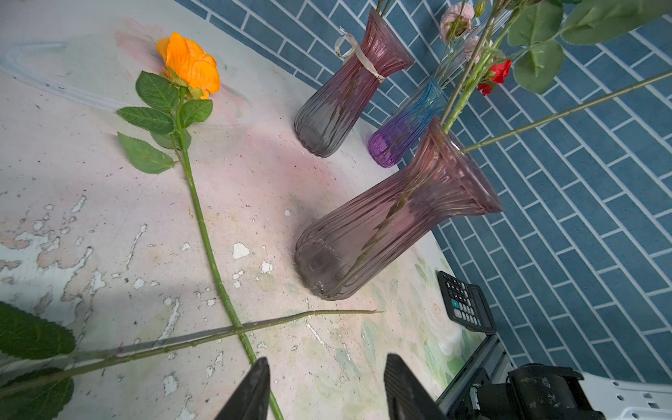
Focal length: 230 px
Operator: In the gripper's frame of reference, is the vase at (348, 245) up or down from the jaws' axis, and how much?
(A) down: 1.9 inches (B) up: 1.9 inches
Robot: A
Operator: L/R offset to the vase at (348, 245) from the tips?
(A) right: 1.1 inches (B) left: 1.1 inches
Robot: A
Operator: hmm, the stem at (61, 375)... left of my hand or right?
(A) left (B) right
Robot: A
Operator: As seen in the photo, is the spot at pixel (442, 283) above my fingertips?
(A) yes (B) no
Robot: A
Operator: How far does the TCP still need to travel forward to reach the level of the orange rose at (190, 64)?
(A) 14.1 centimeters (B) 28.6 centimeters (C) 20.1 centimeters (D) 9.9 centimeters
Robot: B
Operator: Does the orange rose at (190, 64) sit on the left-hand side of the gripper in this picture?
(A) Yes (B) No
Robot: A
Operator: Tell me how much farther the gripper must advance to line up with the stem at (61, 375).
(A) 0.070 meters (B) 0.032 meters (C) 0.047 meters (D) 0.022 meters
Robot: B
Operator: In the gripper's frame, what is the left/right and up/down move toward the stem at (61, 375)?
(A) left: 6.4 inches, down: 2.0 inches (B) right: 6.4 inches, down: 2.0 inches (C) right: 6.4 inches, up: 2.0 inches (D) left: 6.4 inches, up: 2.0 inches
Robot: A
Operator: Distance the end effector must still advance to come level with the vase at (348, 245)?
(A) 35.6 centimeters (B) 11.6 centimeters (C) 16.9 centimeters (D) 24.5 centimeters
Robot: C
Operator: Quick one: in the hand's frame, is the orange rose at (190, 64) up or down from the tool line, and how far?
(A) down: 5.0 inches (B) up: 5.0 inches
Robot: B
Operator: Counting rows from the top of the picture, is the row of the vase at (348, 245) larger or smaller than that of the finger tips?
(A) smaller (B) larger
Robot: A
